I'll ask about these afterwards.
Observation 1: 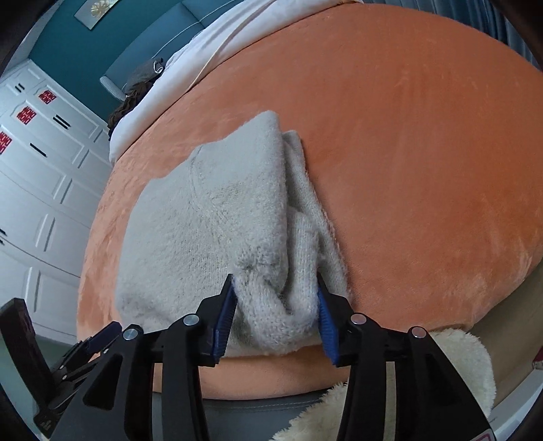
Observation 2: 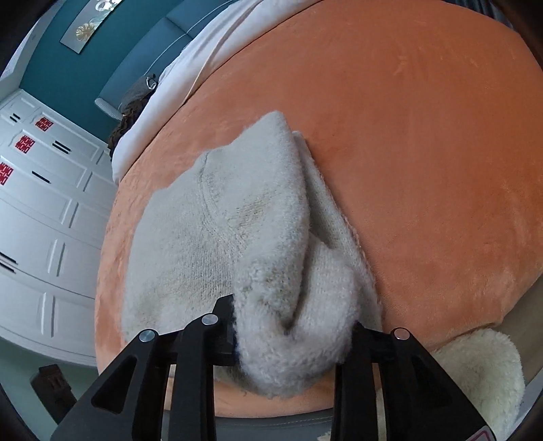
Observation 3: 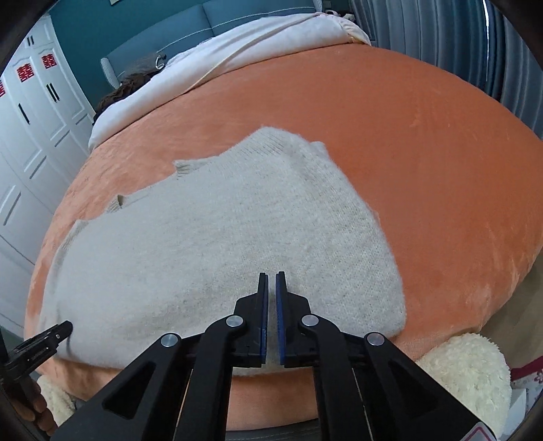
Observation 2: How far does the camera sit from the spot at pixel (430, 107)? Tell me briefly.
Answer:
I'd estimate 152 millimeters.
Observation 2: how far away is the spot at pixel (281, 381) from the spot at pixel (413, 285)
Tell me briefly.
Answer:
Approximately 113 millimeters.
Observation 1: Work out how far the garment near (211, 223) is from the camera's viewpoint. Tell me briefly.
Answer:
156 millimeters from the camera.
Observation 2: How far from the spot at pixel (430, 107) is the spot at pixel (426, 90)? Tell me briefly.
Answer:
About 36 millimeters.
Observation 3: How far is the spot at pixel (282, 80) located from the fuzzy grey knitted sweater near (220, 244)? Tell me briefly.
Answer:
Around 550 millimeters, point to point.
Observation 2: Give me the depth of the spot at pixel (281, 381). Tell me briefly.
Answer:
65 millimeters or so.
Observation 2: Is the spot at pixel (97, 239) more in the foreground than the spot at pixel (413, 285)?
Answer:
nope
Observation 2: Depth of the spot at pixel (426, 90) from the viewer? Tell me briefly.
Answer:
It's roughly 159 millimeters from the lens.
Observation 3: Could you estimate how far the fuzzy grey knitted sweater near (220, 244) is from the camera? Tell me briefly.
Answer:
Around 161 millimeters.
